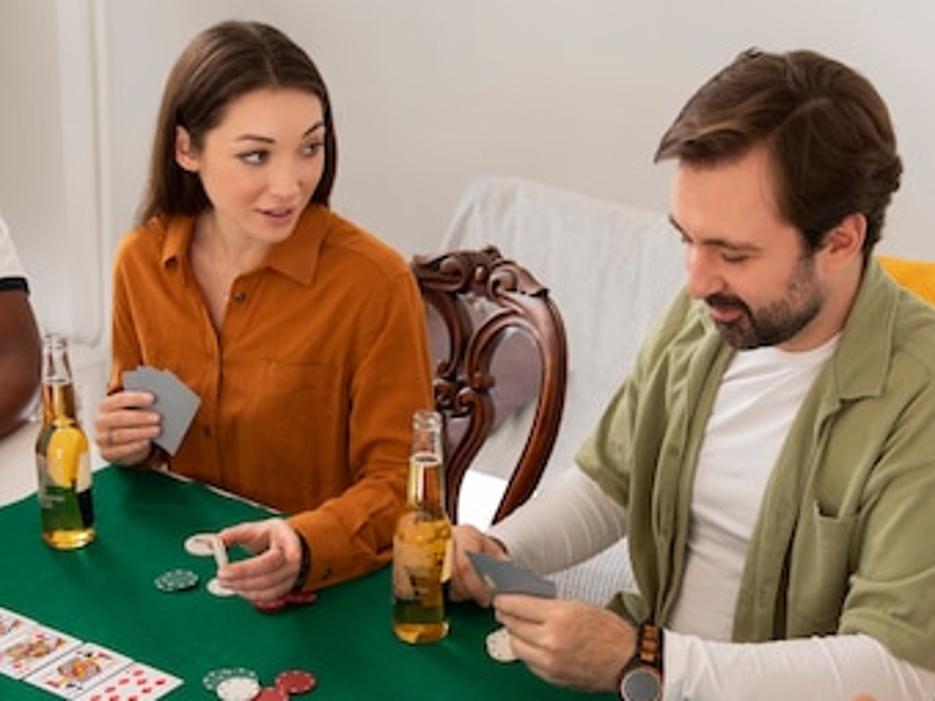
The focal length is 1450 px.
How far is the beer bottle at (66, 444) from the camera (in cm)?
170.7
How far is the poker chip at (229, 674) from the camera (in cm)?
147.0
